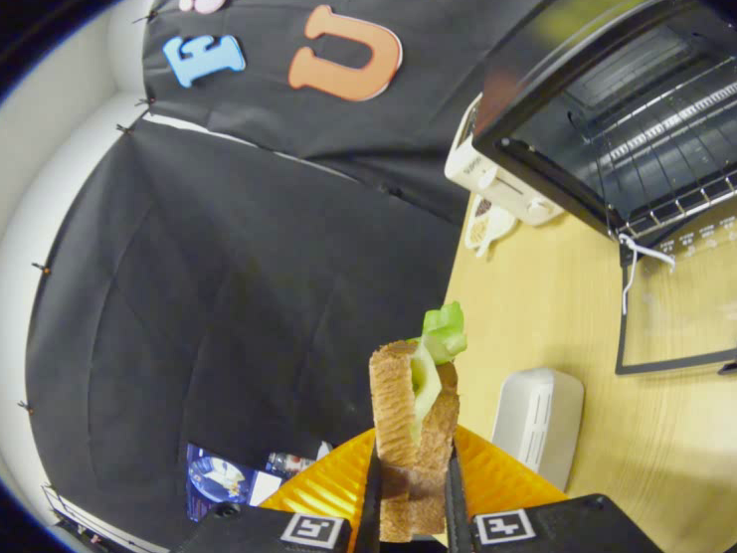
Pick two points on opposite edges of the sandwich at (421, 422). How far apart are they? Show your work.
True size ≈ 2.9 cm
Endpoints: (375, 422), (457, 422)
Apparent size = 457 - 375 = 82 px
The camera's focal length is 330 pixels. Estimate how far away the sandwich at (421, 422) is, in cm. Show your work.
Distance = focal length · true size / apparent size = 330 · 2.9 / 82 = 11.7 cm
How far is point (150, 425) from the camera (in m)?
0.637
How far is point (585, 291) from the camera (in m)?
0.317
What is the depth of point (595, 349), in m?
0.269
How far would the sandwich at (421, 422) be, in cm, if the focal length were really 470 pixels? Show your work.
Distance = focal length · true size / apparent size = 470 · 2.9 / 82 = 16.6 cm
